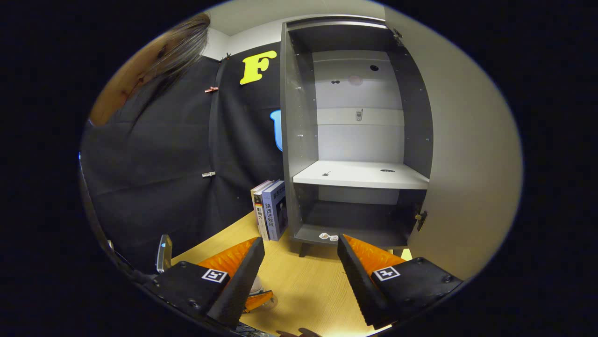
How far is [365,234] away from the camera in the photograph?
1.225 feet

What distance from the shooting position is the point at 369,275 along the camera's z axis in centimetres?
6.8

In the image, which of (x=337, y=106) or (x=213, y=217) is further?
(x=213, y=217)

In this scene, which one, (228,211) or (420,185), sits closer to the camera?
(420,185)

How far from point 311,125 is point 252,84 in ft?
2.128

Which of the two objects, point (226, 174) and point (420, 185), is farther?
point (226, 174)

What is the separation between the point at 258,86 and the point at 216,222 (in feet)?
3.638

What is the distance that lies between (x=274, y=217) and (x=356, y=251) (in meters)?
0.422

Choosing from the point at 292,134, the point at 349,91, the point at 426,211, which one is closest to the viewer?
the point at 426,211

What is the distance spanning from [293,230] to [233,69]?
3.963 feet

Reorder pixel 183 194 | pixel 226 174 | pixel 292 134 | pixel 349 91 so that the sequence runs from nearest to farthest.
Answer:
pixel 292 134, pixel 349 91, pixel 183 194, pixel 226 174

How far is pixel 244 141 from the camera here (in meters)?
0.839

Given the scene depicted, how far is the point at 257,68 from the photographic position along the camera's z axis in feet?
2.405

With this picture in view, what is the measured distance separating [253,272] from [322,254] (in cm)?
46.4

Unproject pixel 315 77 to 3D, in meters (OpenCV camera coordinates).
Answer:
(0.061, -0.435, 0.500)

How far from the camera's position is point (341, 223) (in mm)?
441

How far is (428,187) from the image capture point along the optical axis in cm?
21.9

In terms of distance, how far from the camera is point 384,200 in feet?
1.684

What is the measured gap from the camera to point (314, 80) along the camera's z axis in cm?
48.9

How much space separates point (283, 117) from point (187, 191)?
859 mm

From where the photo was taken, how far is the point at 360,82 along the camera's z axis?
44.0cm

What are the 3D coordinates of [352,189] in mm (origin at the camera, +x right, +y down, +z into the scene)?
(205, 78, 554)

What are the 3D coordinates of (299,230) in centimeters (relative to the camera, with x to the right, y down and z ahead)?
(-0.3, 20.0, 42.8)
